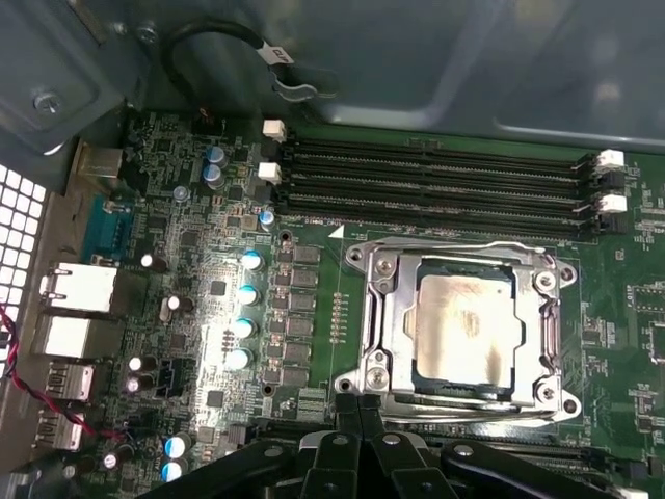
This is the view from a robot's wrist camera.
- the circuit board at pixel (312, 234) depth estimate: 7.3 inches
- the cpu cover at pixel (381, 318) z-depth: 6.8 inches
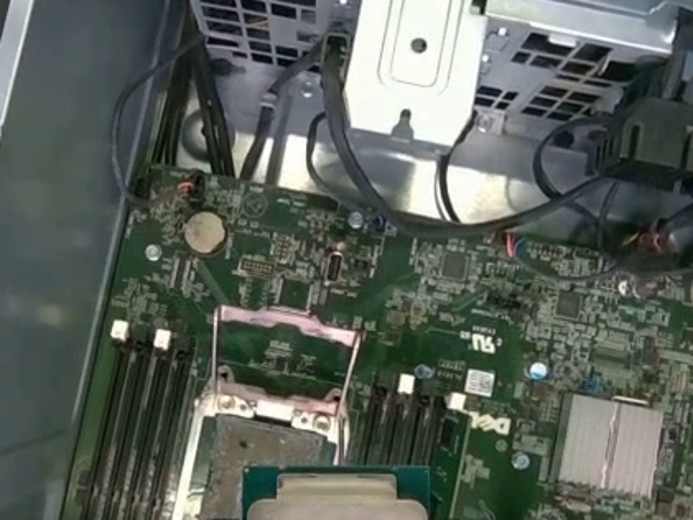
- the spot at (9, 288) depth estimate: 8.0 inches
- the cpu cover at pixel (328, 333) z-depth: 12.4 inches
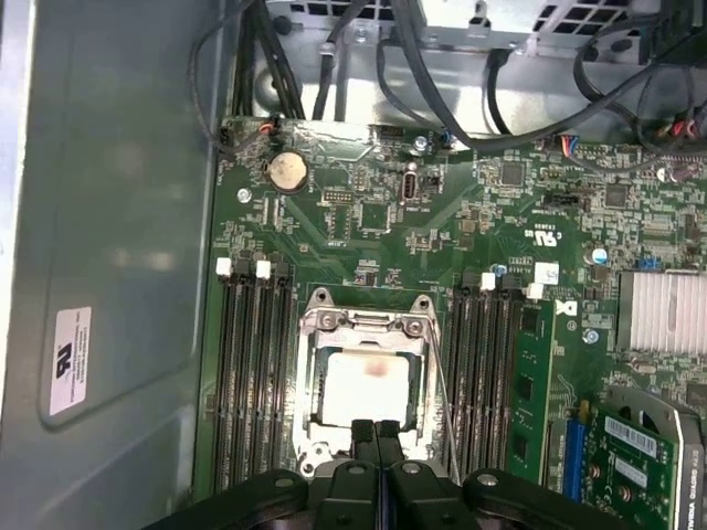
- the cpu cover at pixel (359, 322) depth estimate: 9.2 inches
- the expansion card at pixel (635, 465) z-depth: 7.3 inches
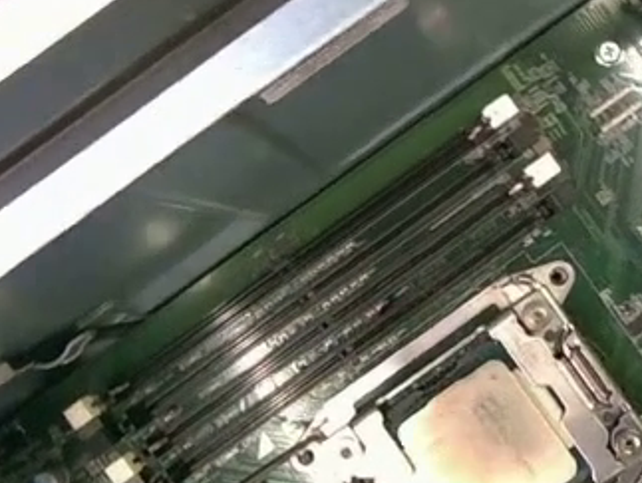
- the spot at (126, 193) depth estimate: 3.9 inches
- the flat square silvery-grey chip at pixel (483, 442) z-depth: 8.9 inches
